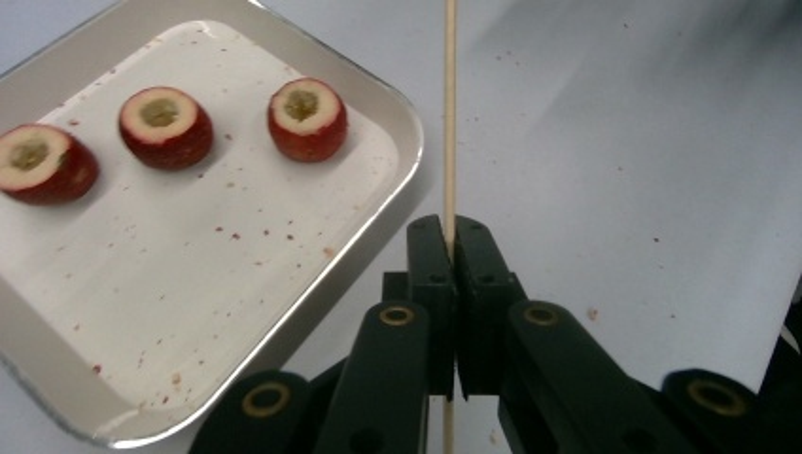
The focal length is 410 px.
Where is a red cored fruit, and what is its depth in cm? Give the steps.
Pixel: (48, 163)
Endpoints: (50, 127), (50, 203)
Apparent size = 203 - 127 = 76 px
Real size ~ 2.7 cm
Distance = focal length * real size / apparent size = 410 * 2.7 / 76 = 14.6 cm
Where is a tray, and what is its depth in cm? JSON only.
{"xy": [159, 275], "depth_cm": 14.5}
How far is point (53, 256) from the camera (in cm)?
14.6
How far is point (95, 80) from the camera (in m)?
0.177
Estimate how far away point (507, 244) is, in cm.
15.7
